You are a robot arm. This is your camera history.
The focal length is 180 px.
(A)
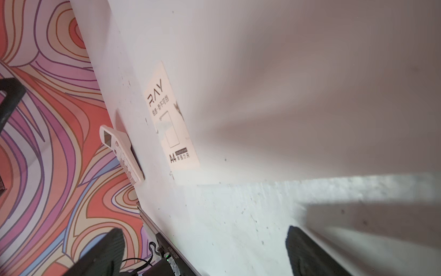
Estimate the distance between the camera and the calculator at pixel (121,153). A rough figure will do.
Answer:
15 inches
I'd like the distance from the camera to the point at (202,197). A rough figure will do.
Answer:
7 inches
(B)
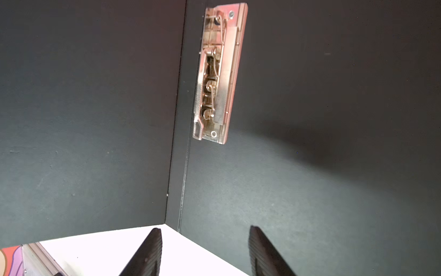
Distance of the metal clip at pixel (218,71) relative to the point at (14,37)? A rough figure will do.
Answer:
5 inches
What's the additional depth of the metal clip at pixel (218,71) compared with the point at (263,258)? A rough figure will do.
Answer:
3 inches
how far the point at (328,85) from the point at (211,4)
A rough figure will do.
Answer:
4 inches
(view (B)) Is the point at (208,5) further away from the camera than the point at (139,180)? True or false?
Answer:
False
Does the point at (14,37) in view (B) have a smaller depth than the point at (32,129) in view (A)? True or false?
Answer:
True
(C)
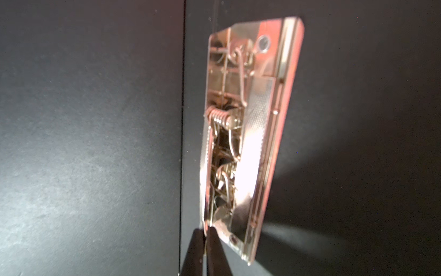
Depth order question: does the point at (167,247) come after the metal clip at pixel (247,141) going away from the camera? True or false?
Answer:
True
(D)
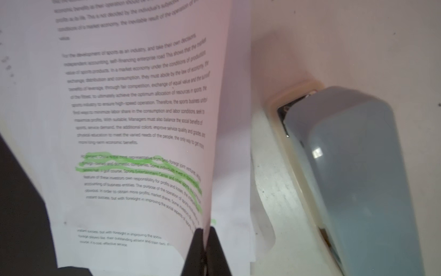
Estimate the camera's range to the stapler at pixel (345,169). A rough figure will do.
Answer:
3 inches
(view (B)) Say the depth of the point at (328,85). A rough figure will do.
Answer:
5 inches
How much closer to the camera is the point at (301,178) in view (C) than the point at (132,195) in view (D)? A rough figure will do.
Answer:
4 inches
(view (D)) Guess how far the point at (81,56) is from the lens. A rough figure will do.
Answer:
6 inches
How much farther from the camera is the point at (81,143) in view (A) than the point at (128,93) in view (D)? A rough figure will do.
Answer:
14 inches
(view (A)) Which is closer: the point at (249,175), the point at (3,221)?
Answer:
The point at (249,175)
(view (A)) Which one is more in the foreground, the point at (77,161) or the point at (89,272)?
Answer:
The point at (89,272)
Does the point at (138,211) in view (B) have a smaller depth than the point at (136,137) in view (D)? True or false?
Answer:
False
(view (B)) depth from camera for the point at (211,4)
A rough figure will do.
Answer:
5 inches
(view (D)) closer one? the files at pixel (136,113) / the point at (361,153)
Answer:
The point at (361,153)
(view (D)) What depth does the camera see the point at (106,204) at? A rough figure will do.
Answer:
7 inches
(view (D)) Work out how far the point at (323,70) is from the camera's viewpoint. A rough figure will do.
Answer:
5 inches
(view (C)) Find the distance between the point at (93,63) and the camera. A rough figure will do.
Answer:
3 inches
